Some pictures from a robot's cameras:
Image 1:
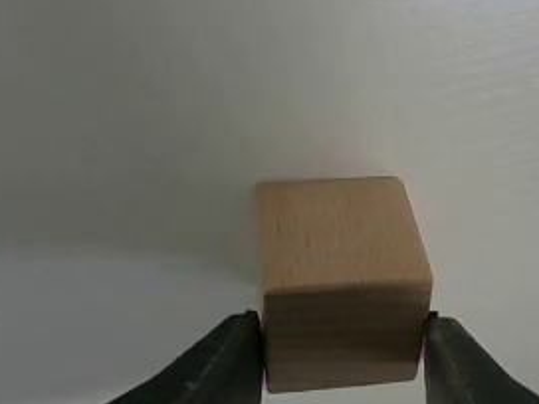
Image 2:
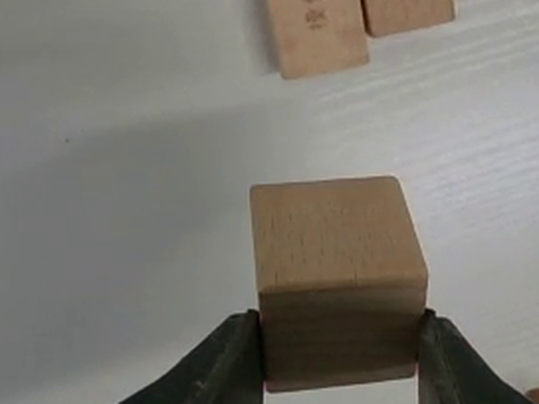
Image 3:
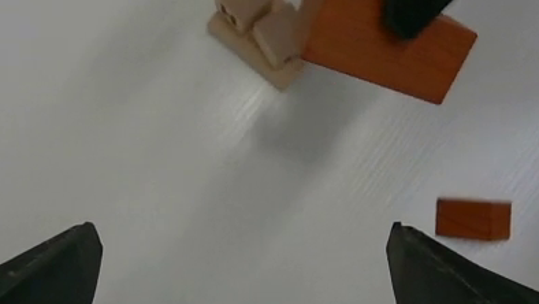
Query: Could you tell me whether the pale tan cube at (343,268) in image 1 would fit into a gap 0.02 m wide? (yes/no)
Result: no
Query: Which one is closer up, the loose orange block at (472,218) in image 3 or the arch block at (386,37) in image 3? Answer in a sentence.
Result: That's the arch block.
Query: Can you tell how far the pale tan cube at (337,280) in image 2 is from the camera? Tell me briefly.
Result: Maybe 0.134 m.
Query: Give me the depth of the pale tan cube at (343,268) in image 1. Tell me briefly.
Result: Maybe 0.135 m.
